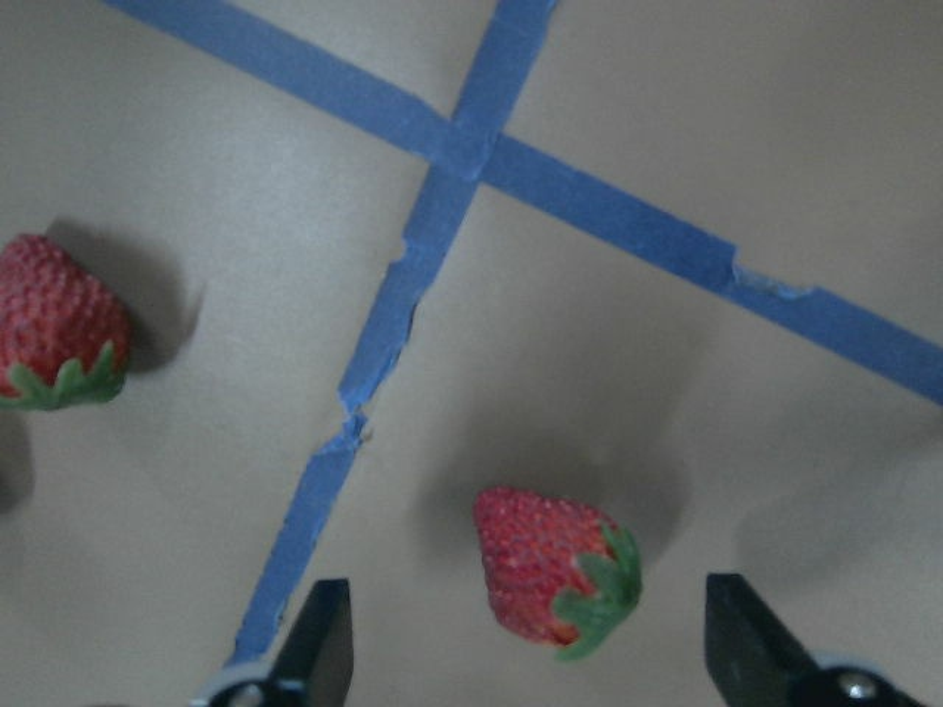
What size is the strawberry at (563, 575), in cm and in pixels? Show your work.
Physical size ≈ 3.5 cm
Endpoints: (475, 526), (629, 612)
Size in the image = √((629 - 475)² + (612 - 526)²) = 176 px
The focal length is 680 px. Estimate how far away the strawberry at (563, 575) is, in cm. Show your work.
Depth = focal length · physical size / size in the image = 680 · 3.5 / 176 = 13.5 cm
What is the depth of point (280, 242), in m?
0.140
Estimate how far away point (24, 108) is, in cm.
13.7
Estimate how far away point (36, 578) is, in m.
0.190
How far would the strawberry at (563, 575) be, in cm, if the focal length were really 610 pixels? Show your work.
Depth = focal length · physical size / size in the image = 610 · 3.5 / 176 = 12.1 cm
